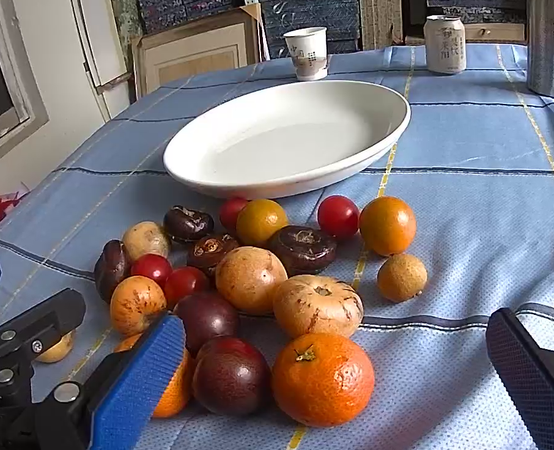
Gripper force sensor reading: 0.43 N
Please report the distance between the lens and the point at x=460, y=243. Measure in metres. I'd say 0.233 metres.
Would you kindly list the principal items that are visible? Visible are assorted fruits, dark brown chestnut-like items, a white oval dish, a paper cup, a can, a tablecloth and parts of a gripper.
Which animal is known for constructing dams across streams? The beaver
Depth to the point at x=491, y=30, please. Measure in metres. That's 1.077 metres.
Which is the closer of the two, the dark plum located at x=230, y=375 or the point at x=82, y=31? The nearer one is the dark plum located at x=230, y=375.
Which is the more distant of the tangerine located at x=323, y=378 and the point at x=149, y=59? The point at x=149, y=59 is further.
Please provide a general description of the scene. A gripper is positioned over a cloth-covered table on which an assortment of round fruits and dark brown, chestnut-like items is gathered. Behind them is an empty white oval dish, with a paper cup and a can farther back. Wooden frames or panels and a pale wall are visible in the background.
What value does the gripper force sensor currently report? The gripper force sensor reports 0.43 N.
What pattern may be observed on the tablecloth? Dark and yellow lines that cross
